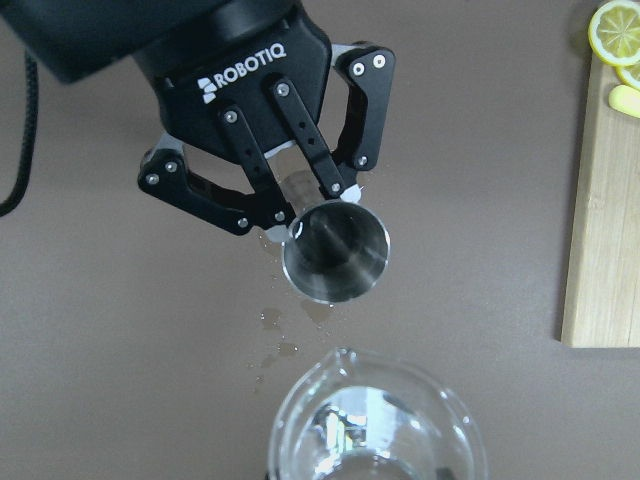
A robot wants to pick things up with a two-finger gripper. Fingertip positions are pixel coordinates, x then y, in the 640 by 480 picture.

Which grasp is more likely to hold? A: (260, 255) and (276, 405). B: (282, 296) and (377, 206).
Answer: B

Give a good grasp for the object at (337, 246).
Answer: [[279, 302], [375, 193]]

